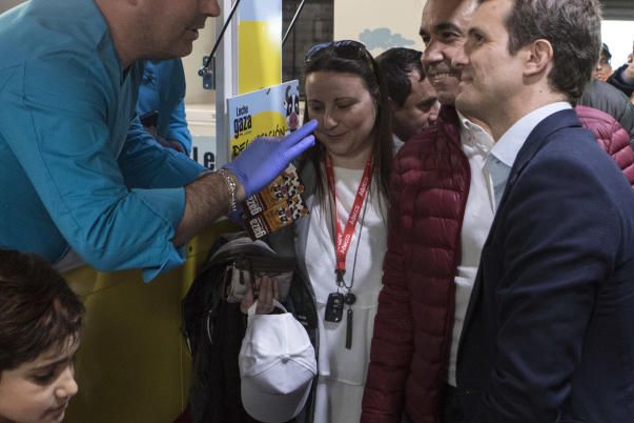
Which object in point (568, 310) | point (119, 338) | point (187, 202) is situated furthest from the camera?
point (119, 338)

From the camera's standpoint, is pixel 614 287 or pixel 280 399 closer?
pixel 614 287

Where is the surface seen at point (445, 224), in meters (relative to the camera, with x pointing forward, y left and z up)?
(2.49, -0.37, -0.04)

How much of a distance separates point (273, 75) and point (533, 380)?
2.44 m

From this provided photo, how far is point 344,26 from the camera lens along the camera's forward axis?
29.8 feet

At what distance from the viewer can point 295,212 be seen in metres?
2.73

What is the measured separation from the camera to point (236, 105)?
135 inches

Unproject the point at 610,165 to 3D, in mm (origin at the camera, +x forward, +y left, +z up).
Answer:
(1906, -644, 102)

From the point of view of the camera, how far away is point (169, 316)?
293cm

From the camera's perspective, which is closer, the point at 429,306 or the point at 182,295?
the point at 429,306

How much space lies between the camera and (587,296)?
5.95 feet

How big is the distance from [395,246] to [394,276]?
0.30 feet

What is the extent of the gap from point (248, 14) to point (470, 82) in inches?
69.5

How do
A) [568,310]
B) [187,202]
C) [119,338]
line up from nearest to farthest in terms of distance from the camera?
[568,310], [187,202], [119,338]

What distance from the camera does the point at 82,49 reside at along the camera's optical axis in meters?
2.03

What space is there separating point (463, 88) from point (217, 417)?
4.56 ft

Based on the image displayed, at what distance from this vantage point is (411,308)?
2620 mm

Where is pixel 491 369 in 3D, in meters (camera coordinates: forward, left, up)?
(2.04, -0.41, -0.37)

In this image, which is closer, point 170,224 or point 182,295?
point 170,224

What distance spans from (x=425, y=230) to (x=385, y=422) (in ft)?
1.98

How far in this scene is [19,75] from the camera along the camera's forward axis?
1941mm

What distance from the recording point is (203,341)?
2.82m

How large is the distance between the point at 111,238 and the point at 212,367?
970 mm
